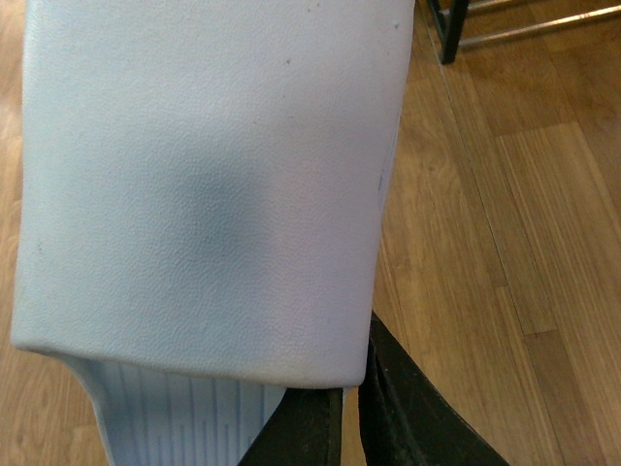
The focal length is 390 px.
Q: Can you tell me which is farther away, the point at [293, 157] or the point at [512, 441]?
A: The point at [512, 441] is more distant.
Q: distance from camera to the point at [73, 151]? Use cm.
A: 6.7 centimetres, roughly.
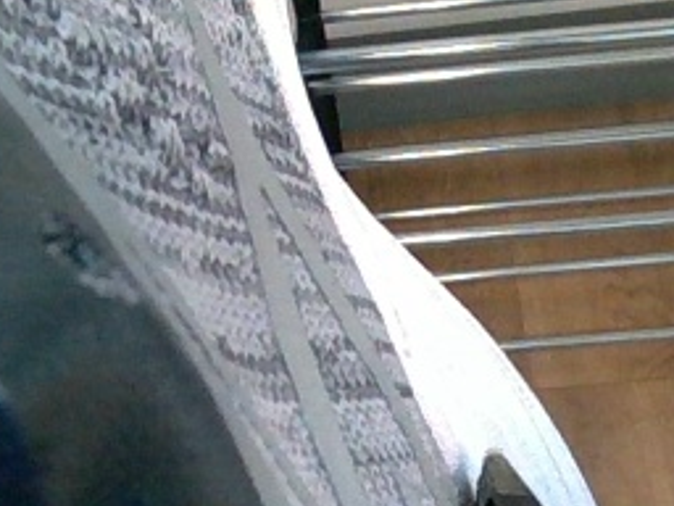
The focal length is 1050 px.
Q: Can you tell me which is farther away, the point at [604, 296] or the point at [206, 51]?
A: The point at [604, 296] is more distant.
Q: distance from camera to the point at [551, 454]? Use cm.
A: 12.4 centimetres, roughly.
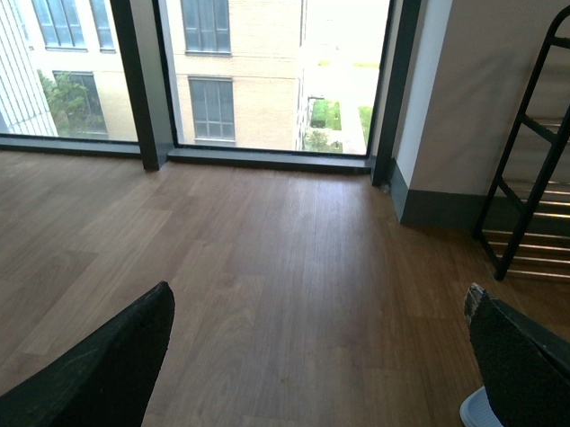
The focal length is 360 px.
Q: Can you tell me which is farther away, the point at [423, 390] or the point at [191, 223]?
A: The point at [191, 223] is more distant.
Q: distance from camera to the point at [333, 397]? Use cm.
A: 60.6 centimetres, roughly.
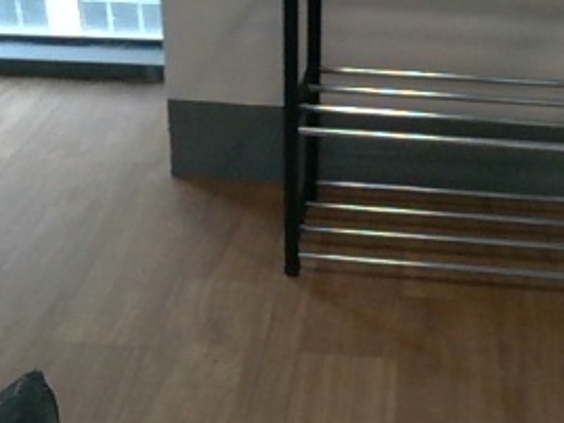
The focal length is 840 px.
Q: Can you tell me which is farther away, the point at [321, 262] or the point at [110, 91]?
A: The point at [110, 91] is more distant.
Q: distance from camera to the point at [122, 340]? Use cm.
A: 88.8 centimetres, roughly.
